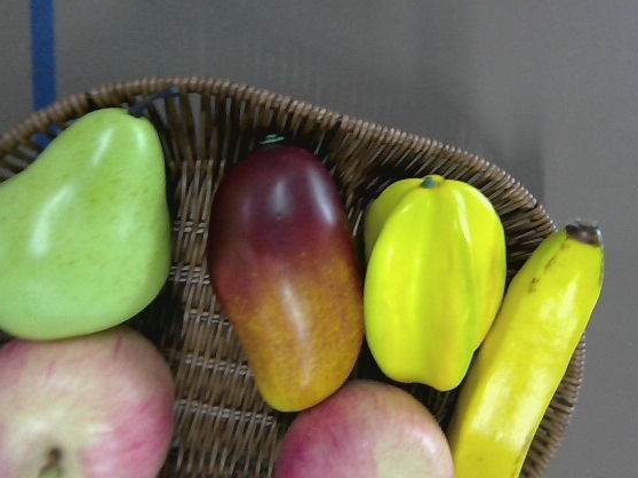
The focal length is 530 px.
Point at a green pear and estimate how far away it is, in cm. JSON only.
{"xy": [78, 231], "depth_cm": 18.4}
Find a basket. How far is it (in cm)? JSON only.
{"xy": [215, 120], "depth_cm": 22.7}
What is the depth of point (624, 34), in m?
0.299
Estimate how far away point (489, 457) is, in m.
0.230
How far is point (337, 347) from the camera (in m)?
0.213
